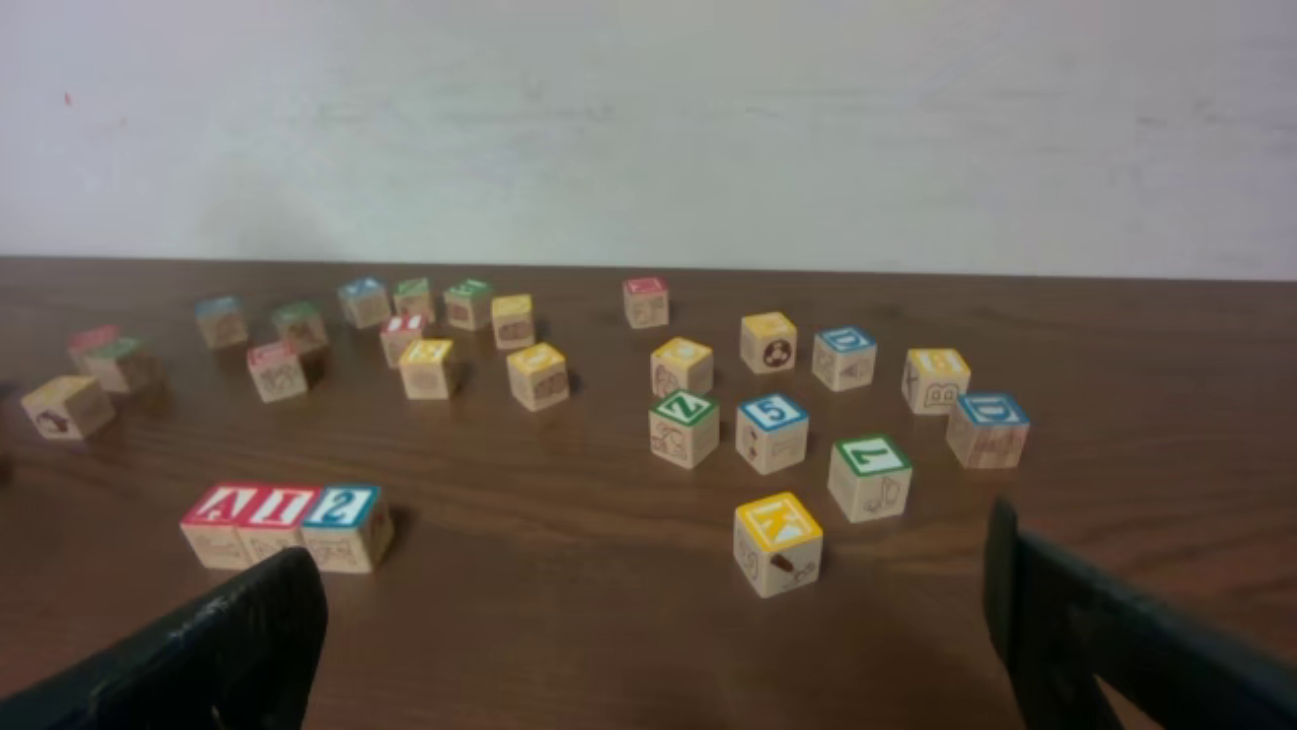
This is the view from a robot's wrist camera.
Reading this image like a line of English text, which would you reach first, the plain-faced cube at (987, 426) or the block at (777, 528)?

The block.

Suppose this photo were printed on window glass so it reads correctly from indoors. Seen from outdoors, is the plain-faced cube at (987, 426) to the left or right of the block at (777, 528)?

Left.

